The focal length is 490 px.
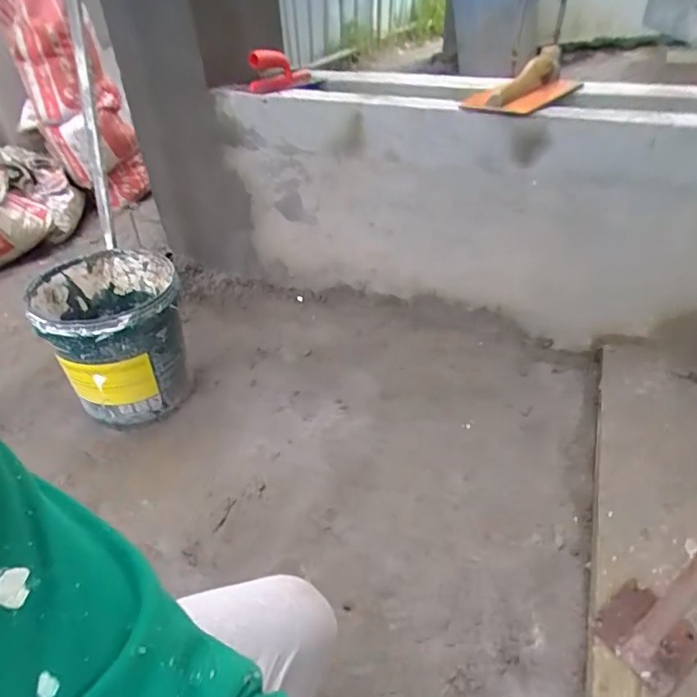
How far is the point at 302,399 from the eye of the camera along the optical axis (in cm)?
122.6

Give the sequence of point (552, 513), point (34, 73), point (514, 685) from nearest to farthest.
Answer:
point (514, 685)
point (552, 513)
point (34, 73)

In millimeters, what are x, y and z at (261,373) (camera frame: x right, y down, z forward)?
(-230, 67, 1310)

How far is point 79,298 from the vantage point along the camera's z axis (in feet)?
3.79

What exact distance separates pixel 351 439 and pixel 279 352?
1.190 feet

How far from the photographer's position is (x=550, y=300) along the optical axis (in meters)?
1.24

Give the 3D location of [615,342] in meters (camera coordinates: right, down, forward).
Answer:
(0.663, -0.015, 1.224)

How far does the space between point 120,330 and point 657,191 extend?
3.736 ft

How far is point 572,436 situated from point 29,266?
1.82 metres

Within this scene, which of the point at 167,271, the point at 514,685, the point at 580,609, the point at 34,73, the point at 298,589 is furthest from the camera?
the point at 34,73

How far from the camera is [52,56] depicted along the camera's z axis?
164.0 cm

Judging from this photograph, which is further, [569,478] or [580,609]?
[569,478]

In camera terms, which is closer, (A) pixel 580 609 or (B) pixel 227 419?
(A) pixel 580 609

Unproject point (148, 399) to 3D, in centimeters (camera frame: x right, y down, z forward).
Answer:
(-44.6, 11.4, 109.6)

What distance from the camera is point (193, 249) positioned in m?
1.60

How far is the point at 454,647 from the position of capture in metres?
0.77

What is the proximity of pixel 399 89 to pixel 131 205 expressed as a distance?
1.38 metres

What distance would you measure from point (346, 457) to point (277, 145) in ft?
2.70

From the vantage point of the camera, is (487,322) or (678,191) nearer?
(678,191)

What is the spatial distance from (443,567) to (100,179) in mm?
1243

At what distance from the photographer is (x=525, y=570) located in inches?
34.37

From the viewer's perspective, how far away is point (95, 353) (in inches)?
38.42

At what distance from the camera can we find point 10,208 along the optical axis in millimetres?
1580
